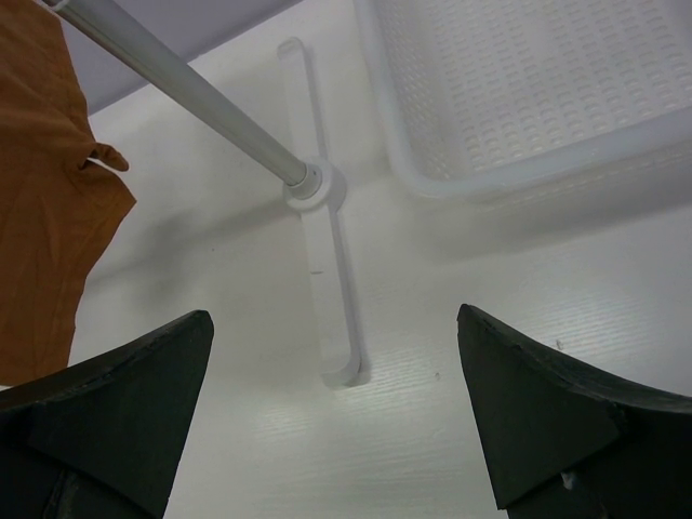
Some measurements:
What's the as-the-crow-flies distance from the surface at (x=182, y=303) to the surface at (x=125, y=413)?
=> Around 388 mm.
From the camera, how far is the surface at (x=37, y=32)?
=> It's about 333 mm away.
camera distance: the surface at (x=316, y=112) less than the surface at (x=125, y=413)? Answer yes or no.
=> No
What's the camera depth reading for the surface at (x=273, y=400)?
=> I'd say 385 mm.
